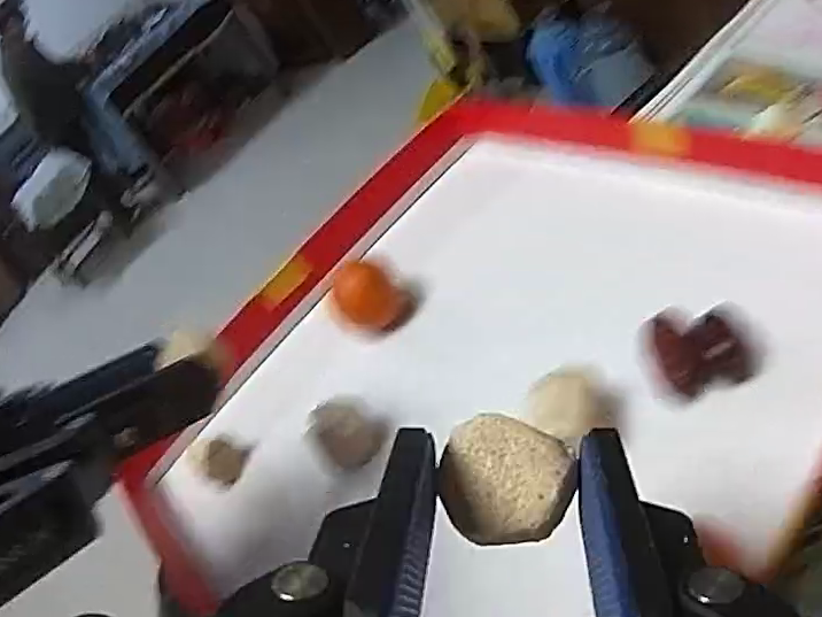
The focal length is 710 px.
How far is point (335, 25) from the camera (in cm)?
360.3
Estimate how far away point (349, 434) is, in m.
0.249
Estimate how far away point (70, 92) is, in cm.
283.7
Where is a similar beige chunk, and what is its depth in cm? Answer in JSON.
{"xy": [506, 480], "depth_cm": 11.5}
